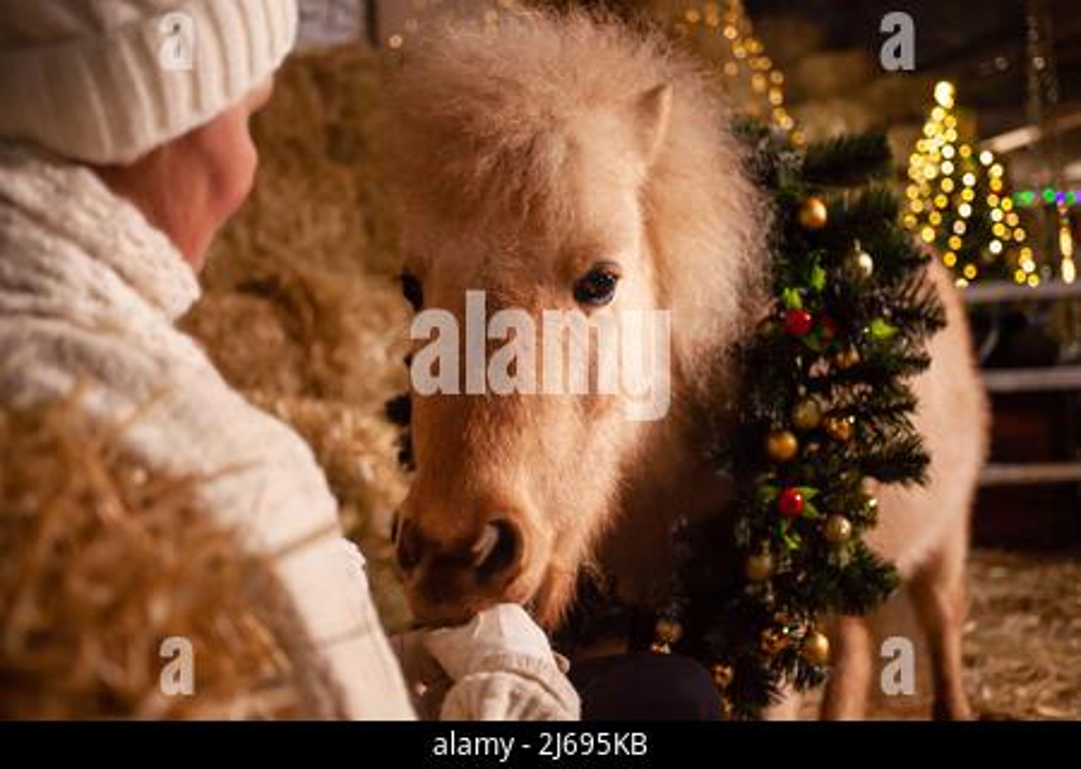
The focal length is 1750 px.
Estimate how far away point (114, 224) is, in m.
1.08
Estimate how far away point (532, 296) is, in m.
1.43
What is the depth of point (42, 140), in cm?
109.4
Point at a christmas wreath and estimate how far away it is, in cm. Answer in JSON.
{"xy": [798, 436], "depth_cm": 162.1}
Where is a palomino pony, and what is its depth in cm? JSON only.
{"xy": [608, 239], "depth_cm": 148.9}
